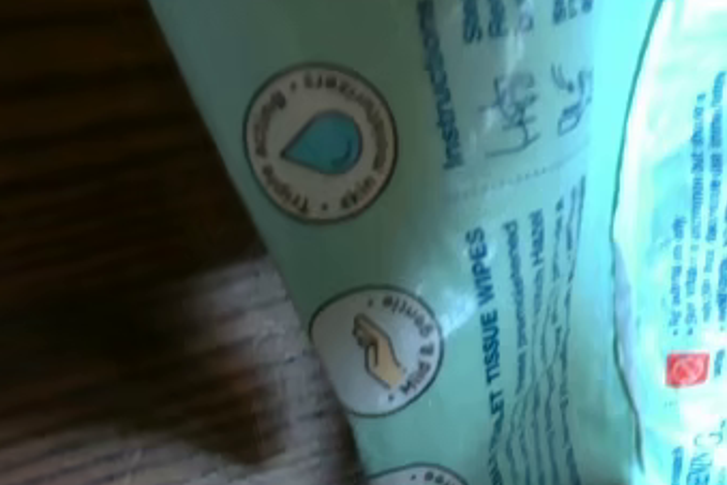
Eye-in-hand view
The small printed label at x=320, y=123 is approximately 13 millimeters in width.
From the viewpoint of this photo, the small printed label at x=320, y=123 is 58 millimeters away.
